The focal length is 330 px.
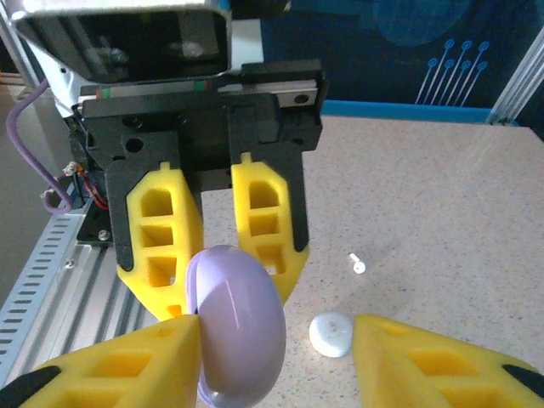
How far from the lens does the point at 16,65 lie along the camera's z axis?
63.7 centimetres

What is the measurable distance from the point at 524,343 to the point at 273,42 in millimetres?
629

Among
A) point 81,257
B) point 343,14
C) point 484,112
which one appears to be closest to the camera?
point 81,257

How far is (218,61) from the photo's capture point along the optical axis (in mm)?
92

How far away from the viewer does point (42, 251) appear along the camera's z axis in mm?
416

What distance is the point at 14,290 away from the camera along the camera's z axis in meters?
0.38

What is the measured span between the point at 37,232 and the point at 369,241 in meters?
0.45

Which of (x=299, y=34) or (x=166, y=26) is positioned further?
(x=299, y=34)

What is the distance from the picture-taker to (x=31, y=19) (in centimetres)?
6.4

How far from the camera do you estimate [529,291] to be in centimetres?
43.3

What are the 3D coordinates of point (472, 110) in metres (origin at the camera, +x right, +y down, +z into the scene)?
(0.470, -0.228, 0.779)

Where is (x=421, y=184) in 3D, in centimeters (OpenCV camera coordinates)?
(25.0, -3.8, 56.0)

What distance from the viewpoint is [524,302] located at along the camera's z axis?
0.42 m

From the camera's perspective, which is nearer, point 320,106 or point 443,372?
point 443,372

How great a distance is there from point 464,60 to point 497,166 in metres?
0.25

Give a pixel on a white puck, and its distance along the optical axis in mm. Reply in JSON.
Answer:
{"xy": [331, 333], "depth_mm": 353}

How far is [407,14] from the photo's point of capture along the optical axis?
2.056 feet

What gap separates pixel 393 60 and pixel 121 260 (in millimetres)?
731
